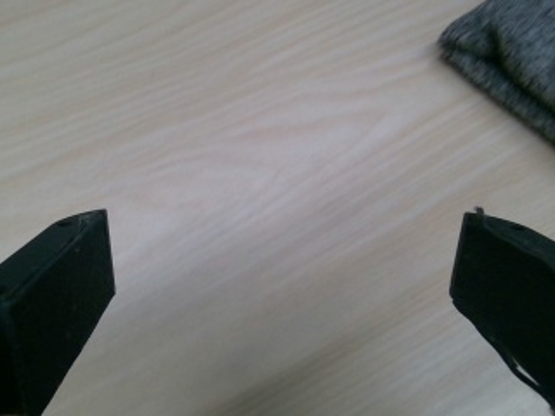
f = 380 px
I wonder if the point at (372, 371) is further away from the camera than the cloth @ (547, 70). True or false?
false
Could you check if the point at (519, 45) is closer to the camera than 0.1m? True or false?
false
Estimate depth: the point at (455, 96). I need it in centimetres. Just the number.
19
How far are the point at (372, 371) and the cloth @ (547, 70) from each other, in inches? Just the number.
6
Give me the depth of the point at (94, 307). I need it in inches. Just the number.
3
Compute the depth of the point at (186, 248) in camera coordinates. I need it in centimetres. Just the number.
15
